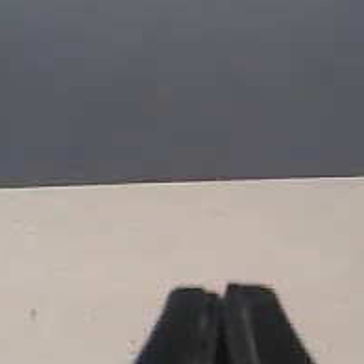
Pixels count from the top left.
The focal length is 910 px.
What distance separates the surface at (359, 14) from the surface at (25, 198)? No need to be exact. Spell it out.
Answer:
Forty-four centimetres.
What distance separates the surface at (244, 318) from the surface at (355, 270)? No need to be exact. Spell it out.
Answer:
Forty-nine centimetres.
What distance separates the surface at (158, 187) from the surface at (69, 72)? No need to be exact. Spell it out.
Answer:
Twenty-nine centimetres.
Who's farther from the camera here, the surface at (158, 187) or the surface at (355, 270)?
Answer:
The surface at (158, 187).
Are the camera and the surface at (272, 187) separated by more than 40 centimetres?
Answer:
Yes.
